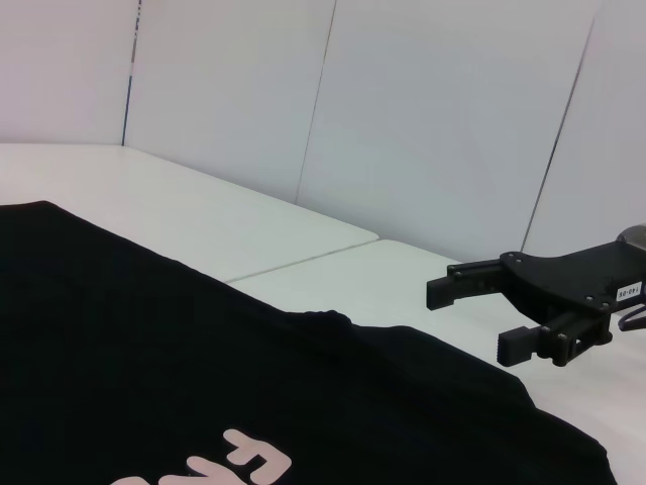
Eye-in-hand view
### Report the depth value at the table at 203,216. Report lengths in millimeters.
823

